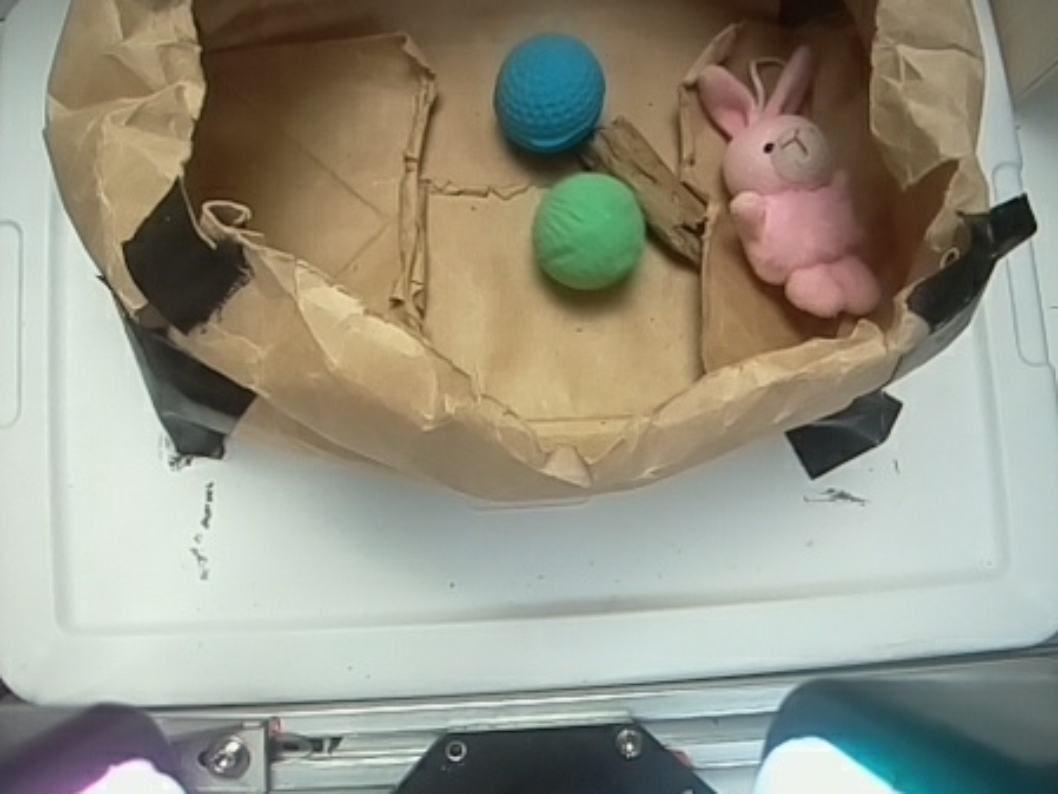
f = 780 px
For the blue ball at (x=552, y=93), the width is four centimetres.
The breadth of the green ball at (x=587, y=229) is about four centimetres.
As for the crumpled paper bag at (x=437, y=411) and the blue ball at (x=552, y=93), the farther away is the blue ball.
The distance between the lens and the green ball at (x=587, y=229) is twenty-seven centimetres.
